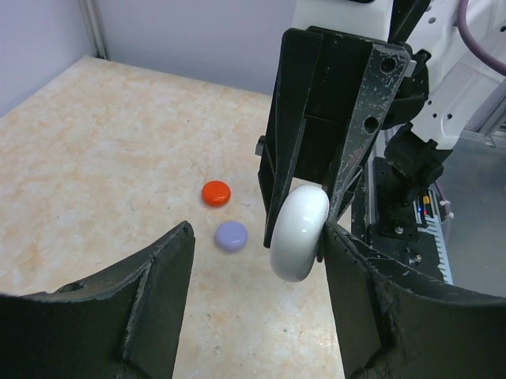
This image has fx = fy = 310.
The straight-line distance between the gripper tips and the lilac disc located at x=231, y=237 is 0.322 metres.
